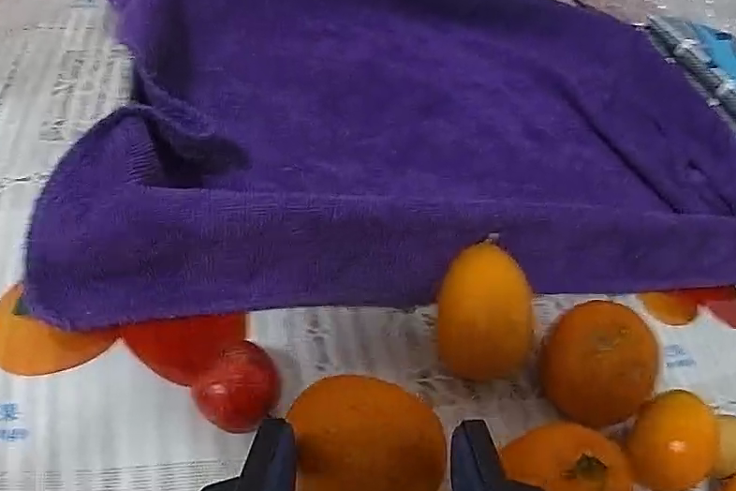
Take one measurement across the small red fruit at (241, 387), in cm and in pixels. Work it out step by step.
True size: about 2.4 cm
Opposite edges: (209, 421), (271, 357)
Size in the image = sqrt((271 - 209)^2 + (421 - 357)^2) = 89 px
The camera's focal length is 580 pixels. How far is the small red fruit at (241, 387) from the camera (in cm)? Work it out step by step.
Distance = focal length * true size / size in the image = 580 * 2.4 / 89 = 15.6 cm
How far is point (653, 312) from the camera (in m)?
0.228
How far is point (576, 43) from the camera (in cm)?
34.7
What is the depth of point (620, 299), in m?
0.227
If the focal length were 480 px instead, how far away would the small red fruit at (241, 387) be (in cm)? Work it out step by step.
Distance = focal length * true size / size in the image = 480 * 2.4 / 89 = 12.9 cm
